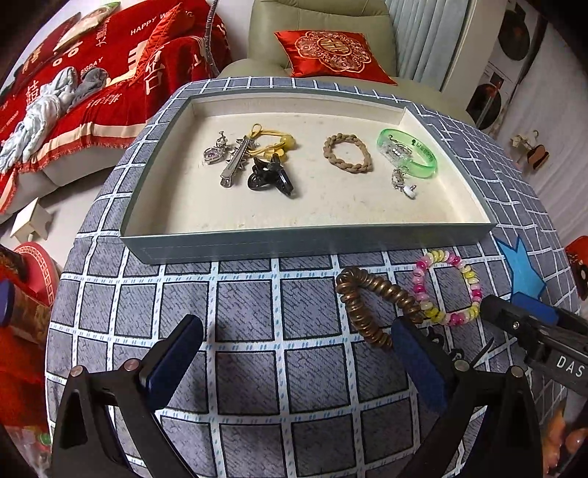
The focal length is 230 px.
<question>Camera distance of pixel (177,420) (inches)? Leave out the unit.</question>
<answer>3.5</answer>
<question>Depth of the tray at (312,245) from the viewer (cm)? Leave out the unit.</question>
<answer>13.5</answer>
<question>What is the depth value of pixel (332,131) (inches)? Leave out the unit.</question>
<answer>9.0</answer>
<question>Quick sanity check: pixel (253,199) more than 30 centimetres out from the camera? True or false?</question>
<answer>false</answer>
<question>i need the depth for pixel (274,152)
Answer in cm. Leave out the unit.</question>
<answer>17.7</answer>
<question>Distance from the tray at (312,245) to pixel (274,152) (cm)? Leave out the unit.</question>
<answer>9.4</answer>
